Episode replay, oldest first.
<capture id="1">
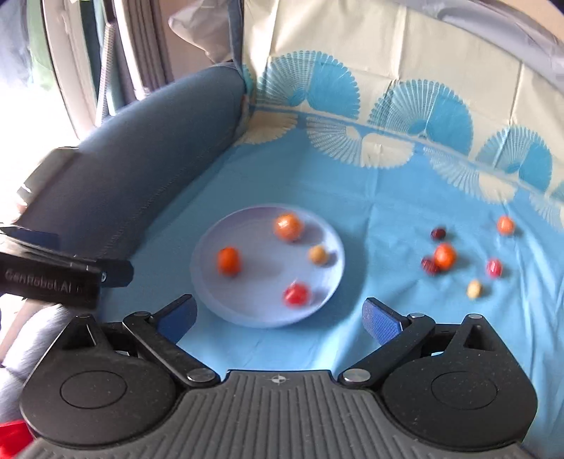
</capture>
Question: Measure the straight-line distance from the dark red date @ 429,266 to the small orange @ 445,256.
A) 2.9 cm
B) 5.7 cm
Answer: A

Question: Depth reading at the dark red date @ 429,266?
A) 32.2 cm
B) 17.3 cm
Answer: A

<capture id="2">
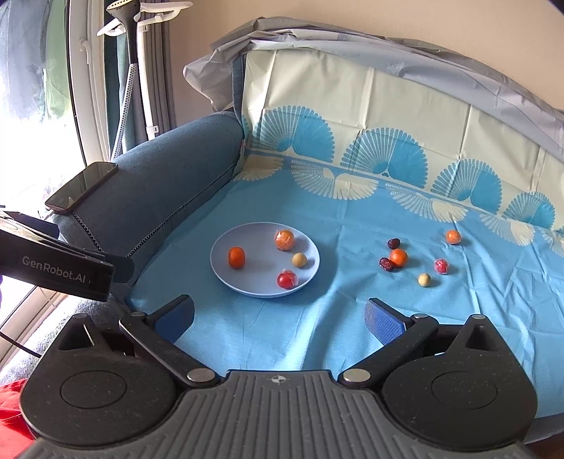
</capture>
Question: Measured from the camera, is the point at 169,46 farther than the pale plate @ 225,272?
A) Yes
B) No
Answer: A

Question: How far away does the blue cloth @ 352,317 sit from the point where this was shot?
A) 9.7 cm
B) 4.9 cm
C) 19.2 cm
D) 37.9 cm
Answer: D

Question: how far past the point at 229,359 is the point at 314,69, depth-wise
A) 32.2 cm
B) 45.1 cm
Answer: A

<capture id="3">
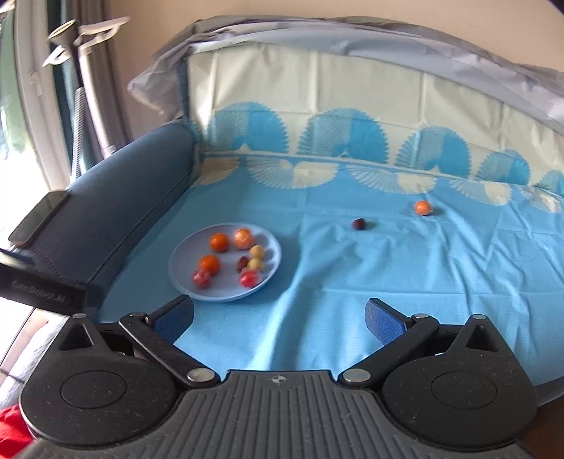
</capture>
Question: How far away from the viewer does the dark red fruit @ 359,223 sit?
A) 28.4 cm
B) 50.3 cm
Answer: B

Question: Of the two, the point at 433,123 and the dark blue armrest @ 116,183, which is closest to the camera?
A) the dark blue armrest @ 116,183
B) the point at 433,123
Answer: A

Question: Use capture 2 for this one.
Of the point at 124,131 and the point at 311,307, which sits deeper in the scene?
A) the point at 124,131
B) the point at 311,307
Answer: A

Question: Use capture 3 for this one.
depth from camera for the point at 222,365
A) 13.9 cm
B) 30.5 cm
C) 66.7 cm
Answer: B

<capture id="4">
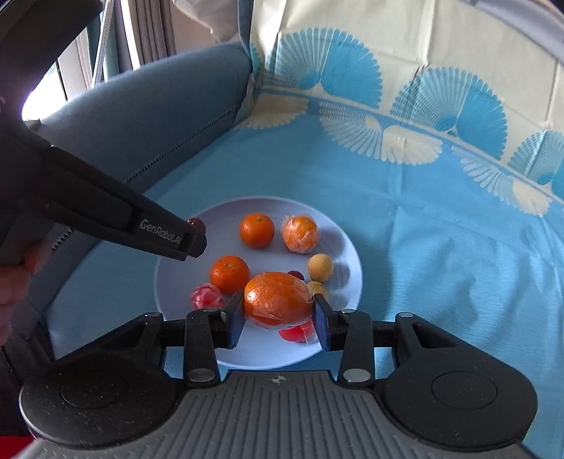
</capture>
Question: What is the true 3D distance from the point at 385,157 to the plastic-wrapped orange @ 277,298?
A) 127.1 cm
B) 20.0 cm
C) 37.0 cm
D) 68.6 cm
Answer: C

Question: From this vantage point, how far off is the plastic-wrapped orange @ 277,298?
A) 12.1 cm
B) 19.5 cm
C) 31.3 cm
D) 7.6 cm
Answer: A

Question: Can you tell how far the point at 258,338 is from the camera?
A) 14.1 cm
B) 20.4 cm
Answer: B

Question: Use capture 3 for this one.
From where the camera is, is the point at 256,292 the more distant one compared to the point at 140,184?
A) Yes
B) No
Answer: B

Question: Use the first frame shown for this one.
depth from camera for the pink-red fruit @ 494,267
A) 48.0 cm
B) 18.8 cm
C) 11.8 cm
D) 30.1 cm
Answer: D

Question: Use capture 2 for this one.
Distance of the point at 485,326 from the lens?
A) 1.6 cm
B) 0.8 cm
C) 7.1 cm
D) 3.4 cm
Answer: C

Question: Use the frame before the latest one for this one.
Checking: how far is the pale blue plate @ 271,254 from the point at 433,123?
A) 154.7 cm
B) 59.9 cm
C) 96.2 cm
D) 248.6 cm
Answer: B

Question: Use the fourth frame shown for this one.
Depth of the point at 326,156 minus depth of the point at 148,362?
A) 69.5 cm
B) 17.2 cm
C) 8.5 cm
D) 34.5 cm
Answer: D

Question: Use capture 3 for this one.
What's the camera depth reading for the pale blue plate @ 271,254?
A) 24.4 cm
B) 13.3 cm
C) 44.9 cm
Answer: C

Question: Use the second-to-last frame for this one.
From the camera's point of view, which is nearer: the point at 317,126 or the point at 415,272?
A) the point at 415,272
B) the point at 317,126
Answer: A

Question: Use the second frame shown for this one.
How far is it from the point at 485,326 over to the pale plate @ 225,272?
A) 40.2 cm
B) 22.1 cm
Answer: A

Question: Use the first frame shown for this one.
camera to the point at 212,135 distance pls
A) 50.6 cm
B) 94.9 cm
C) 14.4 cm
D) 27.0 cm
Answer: A

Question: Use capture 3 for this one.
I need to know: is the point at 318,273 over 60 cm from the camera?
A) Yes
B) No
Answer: B

